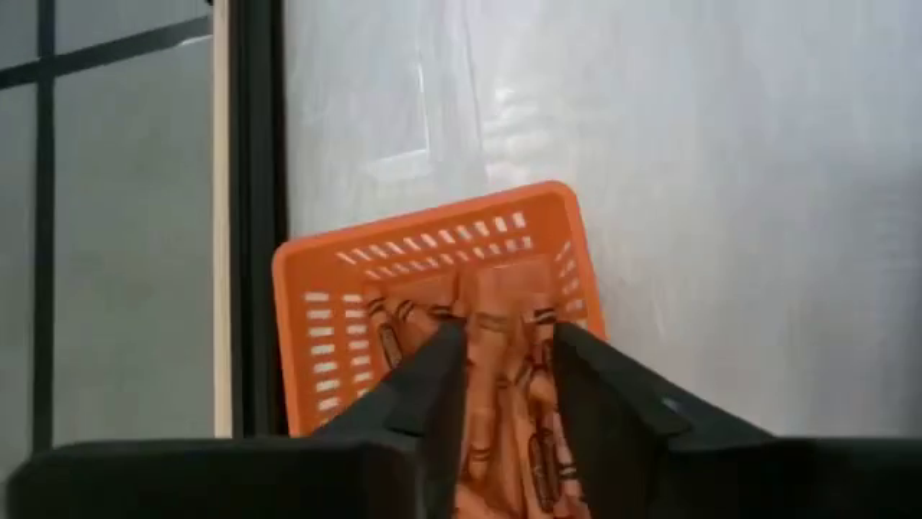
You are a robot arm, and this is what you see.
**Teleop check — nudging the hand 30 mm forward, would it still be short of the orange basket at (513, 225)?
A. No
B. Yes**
B

